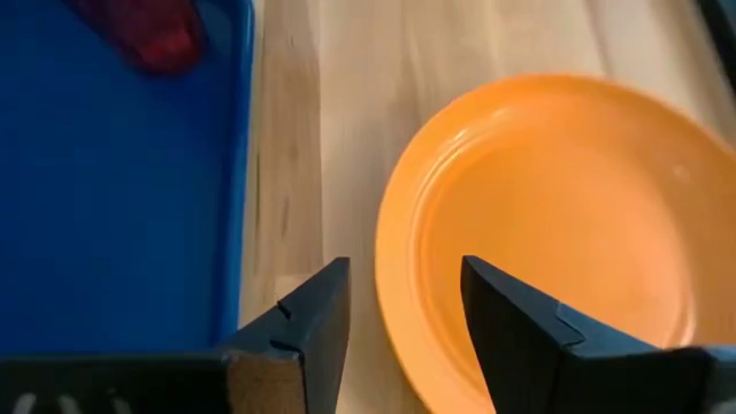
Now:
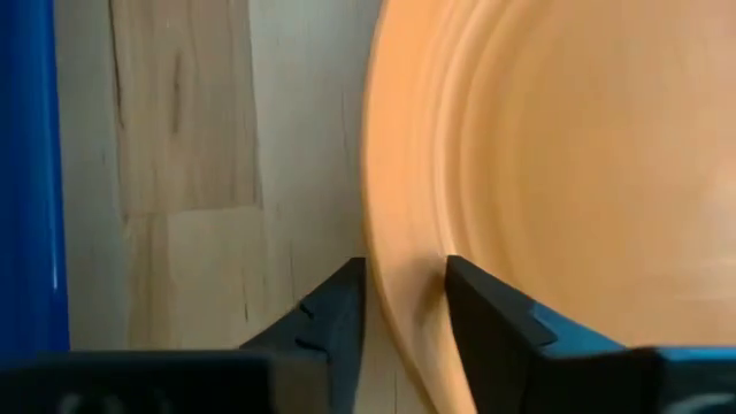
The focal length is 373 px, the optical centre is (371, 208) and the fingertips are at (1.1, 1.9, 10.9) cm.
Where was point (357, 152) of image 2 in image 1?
[372, 245]
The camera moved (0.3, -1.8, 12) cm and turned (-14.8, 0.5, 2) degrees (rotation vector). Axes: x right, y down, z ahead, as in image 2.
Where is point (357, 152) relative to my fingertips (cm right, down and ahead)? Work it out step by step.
Match in image 1: (372, 245)
Lens distortion: small, but the point shifts too little to triangulate reliably
Estimated depth ≈ 12.0 cm
Right of the camera = (x - centre x) * depth / focal length = (357 - 371) * 12.0 / 373 = -0.5 cm
Down from the camera = (y - centre y) * depth / focal length = (152 - 208) * 12.0 / 373 = -1.8 cm
From the fingertips = (right, down, depth) - fingertips = (-0.5, -1.8, 12.0) - (1.1, 1.9, 10.9) = (-1.6, -3.7, 1.1) cm
Would the fingertips close on that exact spot? no
